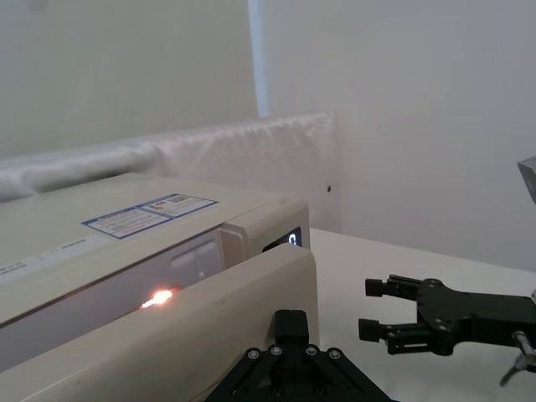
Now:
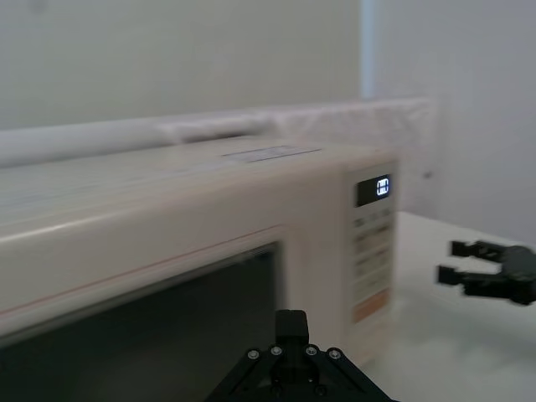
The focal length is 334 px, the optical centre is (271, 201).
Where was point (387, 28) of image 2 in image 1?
[276, 43]
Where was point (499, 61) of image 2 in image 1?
[381, 79]
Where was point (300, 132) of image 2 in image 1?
[195, 161]
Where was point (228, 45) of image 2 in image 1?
[97, 62]
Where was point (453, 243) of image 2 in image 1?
[367, 282]
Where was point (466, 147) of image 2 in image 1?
[360, 159]
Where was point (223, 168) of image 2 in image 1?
[79, 257]
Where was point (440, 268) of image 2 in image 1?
[360, 321]
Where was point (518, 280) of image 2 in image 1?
[441, 330]
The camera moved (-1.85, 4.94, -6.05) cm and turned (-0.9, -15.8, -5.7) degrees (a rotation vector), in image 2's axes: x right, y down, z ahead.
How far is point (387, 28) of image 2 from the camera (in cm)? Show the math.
Same point in image 1: (276, 43)
Lens distortion: small
Without the rotation = (276, 43) rotated by (0.9, 15.8, 5.7) degrees = (389, 34)
Disparity in y = 34 - 28 = 6 px, too small to triangulate
Estimated depth ≈ 89.4 cm
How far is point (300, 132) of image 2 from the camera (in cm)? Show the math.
Same point in image 1: (195, 161)
Lens distortion: small
Without the rotation = (195, 161) rotated by (0.9, 15.8, 5.7) degrees = (293, 154)
Disparity in y = 154 - 132 = 22 px
Pixels from centre = 154 - 201 = -47 px
Depth = (focal length × move down - pixels from centre × move ahead) / disparity = (334 × 4.94 - (-47) × (-6.05)) / 22 = (1649.96 - 284.35) / 22 = 1365.61 / 22 = 62.1 cm
